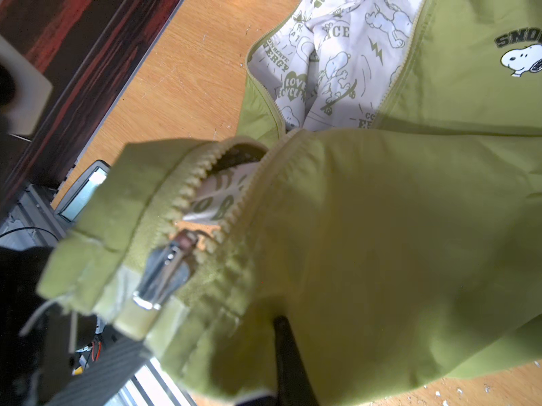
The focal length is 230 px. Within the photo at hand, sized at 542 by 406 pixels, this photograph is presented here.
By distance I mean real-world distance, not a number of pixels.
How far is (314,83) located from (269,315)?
234 millimetres

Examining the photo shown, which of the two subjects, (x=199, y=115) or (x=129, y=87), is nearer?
(x=199, y=115)

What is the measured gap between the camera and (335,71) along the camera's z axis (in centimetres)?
22.6

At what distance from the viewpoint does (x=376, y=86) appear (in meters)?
0.242

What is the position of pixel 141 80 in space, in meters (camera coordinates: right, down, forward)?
(-0.247, -0.219, 0.431)

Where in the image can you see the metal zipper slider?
(166, 270)

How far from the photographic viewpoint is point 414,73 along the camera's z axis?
240mm

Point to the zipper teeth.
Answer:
(187, 189)

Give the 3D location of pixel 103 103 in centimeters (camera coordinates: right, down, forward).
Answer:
(-36.1, -20.2, 49.0)

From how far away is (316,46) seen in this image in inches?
9.67

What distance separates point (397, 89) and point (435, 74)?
4.4 cm

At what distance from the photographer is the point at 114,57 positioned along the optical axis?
18.29 inches

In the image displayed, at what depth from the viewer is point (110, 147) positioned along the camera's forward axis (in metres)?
0.423

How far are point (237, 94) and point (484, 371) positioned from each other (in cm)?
40.8

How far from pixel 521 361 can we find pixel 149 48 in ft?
2.216

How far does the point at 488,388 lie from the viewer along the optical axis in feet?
0.709

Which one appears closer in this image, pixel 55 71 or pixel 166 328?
pixel 166 328

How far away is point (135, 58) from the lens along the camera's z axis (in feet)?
1.617

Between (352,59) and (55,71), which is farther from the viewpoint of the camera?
(55,71)
